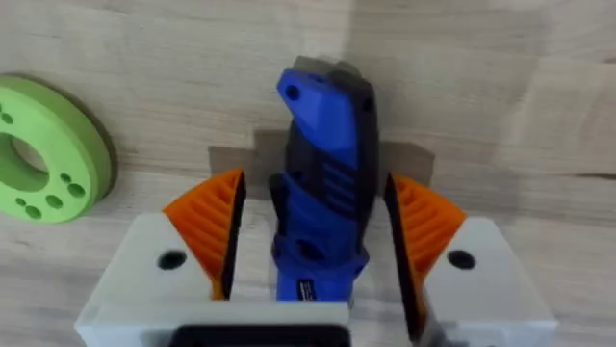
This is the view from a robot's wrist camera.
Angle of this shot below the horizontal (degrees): 61 degrees
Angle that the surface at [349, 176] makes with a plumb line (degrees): 78 degrees
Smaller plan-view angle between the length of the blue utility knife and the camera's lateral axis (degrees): 89 degrees
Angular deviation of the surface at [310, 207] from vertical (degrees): 71 degrees
